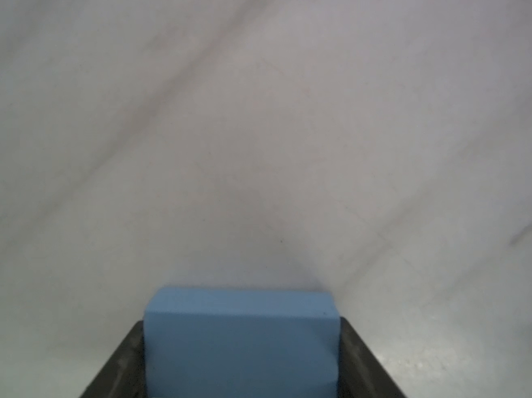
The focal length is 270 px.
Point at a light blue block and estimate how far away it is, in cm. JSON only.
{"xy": [233, 345], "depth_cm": 7.9}
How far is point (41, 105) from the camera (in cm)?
9.2
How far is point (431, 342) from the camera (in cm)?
9.3
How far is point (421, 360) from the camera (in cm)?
9.4
